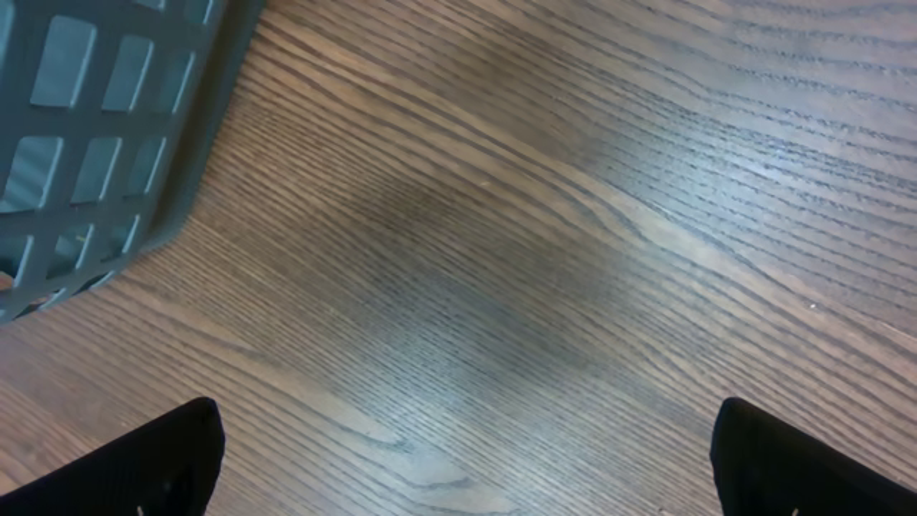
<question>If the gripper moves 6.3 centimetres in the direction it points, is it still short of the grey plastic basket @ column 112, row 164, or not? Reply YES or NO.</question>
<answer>YES</answer>
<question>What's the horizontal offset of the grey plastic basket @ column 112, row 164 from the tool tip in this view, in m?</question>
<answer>left by 0.131 metres</answer>
